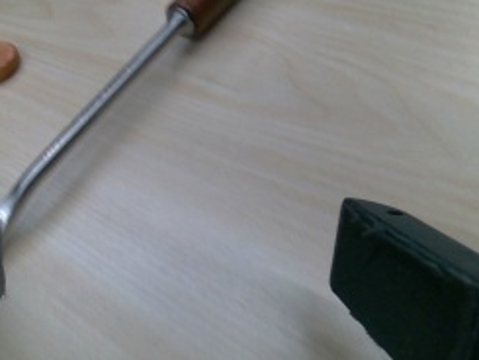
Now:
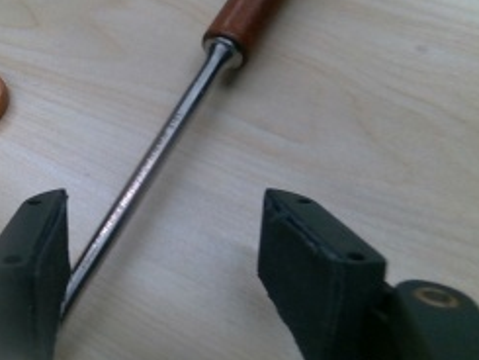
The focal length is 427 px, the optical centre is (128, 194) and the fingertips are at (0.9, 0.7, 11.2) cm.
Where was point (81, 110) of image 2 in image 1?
[72, 71]
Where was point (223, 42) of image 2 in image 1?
[179, 11]
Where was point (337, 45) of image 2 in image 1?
[279, 25]
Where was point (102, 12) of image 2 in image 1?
[102, 7]
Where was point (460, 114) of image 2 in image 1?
[375, 72]
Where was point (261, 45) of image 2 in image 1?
[218, 25]
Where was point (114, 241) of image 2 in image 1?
[68, 151]
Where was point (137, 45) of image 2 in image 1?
[123, 27]
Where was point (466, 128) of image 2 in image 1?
[376, 80]
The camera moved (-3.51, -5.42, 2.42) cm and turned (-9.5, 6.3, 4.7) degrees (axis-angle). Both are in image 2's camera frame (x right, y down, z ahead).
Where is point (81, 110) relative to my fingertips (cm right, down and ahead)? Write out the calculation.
Match in image 1: (72, 71)
Lens distortion: small
Corrected for the turn = (72, 71) rotated by (9.5, -6.3, -4.7) degrees = (4, -7)
Shift in y = -7 − 110 = -117 px
Pixels from centre = -7 − 194 = -201 px
Depth = (focal length × move down − pixels from centre × move ahead) / shift = (427 × (-5.42) − (-201) × 2.42) / (-117) = (-2314.34 − (-486.42)) / (-117) = -1827.92 / (-117) = 15.6 cm
Right of the camera = (x − centre x) × depth / focal length = (81 − 128) × 15.6 / 427 = -1.7 cm
Down from the camera = (y − centre y) × depth / focal length = (110 − 194) × 15.6 / 427 = -3.1 cm
Offset = (right, down, depth) − fingertips = (-1.7, -3.1, 15.6) − (0.9, 0.7, 11.2) = (-2.6, -3.8, 4.4) cm
If I closed now, would that point be between the fingertips? no
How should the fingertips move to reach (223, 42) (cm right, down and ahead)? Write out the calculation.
Match in image 1: (179, 11)
Lens distortion: small
Corrected for the turn = (179, 11) rotated by (9.5, -6.3, -4.7) degrees = (115, -81)
Shift in y = -81 − 42 = -123 px
Pixels from centre = -81 − 194 = -275 px
Depth = (focal length × move down − pixels from centre × move ahead) / shift = (427 × (-5.42) − (-275) × 2.42) / (-123) = (-2314.34 − (-665.5)) / (-123) = -1648.84 / (-123) = 13.4 cm
Right of the camera = (x − centre x) × depth / focal length = (223 − 128) × 13.4 / 427 = 3.0 cm
Down from the camera = (y − centre y) × depth / focal length = (42 − 194) × 13.4 / 427 = -4.8 cm
Offset = (right, down, depth) − fingertips = (3.0, -4.8, 13.4) − (0.9, 0.7, 11.2) = (2.1, -5.5, 2.2) cm
If I closed now, would that point be between the fingertips? no
